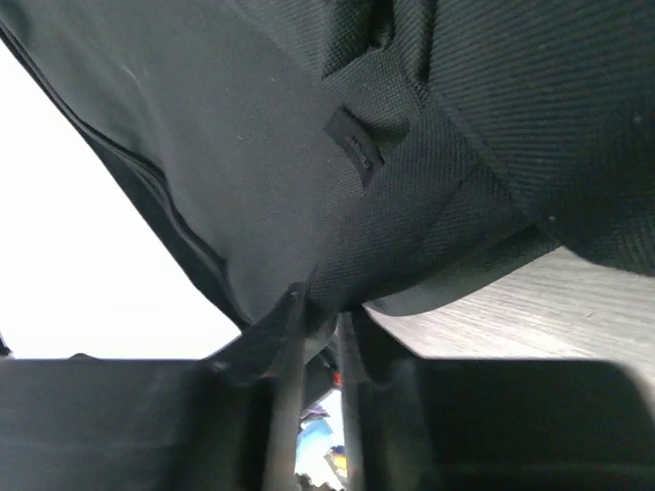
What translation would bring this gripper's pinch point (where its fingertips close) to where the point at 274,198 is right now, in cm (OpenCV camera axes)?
(-2.5, -4.1, 5.5)

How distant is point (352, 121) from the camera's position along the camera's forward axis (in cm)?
13.5

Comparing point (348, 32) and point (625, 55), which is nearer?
point (625, 55)

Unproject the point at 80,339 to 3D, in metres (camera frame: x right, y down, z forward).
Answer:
(-0.362, 0.137, 0.577)

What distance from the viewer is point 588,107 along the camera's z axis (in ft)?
0.211

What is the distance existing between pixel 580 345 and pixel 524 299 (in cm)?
2.2

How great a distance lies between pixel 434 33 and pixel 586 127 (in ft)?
0.112

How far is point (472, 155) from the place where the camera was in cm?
8.7

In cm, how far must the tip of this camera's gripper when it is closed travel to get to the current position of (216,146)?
11.8

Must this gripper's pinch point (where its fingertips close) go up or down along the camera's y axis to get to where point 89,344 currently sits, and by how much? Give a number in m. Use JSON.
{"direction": "down", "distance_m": 0.128}

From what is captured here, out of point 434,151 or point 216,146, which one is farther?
point 216,146

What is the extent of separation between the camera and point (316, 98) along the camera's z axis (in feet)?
0.479

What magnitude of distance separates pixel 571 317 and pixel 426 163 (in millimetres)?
78

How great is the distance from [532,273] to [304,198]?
10.0cm

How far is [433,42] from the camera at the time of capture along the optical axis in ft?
0.264

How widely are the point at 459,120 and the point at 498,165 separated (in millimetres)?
12

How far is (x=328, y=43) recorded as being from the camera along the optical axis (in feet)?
0.325

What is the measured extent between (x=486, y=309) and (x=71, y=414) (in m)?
0.160

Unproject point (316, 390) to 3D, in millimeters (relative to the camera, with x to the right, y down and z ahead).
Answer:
(-13, 151, 415)

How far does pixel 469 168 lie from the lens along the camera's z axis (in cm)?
8.9

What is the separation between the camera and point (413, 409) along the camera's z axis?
0.035 meters

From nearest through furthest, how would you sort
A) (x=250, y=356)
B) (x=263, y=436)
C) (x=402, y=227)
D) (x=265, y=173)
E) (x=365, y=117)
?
(x=263, y=436), (x=250, y=356), (x=402, y=227), (x=365, y=117), (x=265, y=173)

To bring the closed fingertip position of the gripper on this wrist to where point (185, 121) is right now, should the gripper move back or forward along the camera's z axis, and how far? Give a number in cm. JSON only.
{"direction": "forward", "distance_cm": 8.0}

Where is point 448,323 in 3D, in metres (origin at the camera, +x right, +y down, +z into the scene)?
(0.059, 0.039, 0.198)

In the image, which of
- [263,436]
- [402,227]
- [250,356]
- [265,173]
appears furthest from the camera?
[265,173]

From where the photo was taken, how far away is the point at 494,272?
127 millimetres

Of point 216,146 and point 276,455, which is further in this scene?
point 216,146
